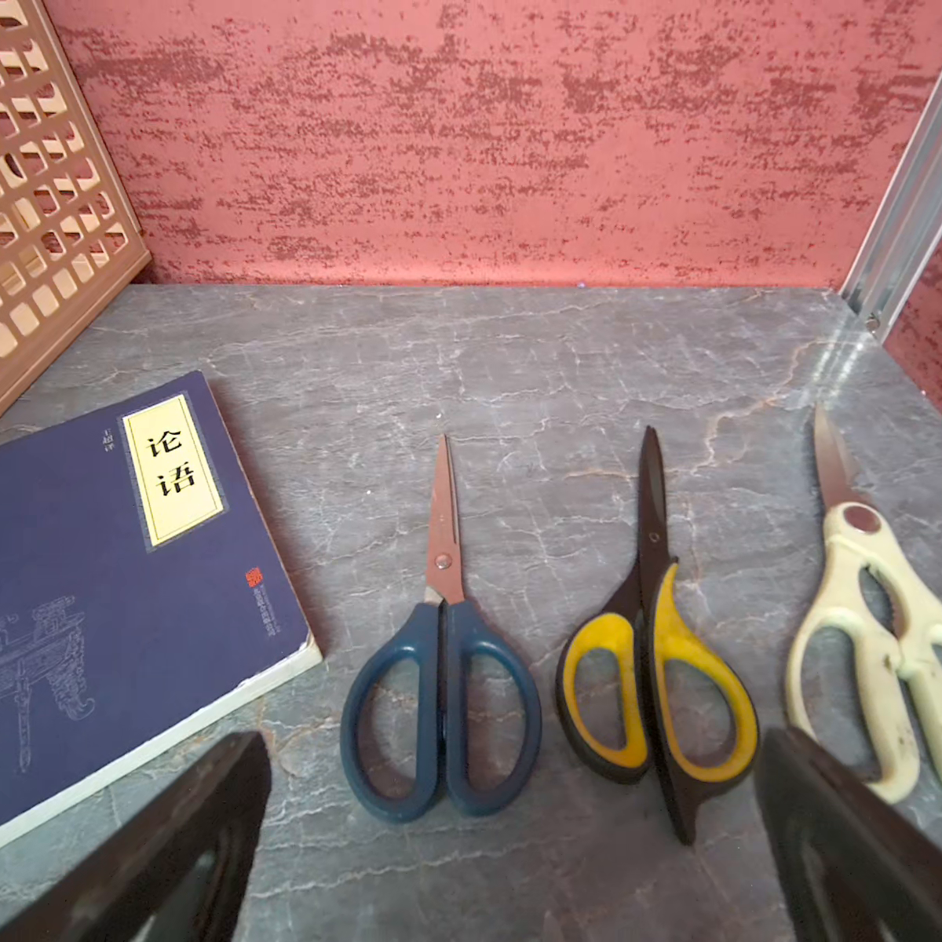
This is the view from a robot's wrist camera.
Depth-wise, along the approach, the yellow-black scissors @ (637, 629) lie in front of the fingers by 9.7 cm.
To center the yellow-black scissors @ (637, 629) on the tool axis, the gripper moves 5.0 cm right and 5.9 cm down.
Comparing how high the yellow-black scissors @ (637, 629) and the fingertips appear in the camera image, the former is higher.
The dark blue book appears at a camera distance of 20.5 cm.
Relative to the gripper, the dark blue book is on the left.
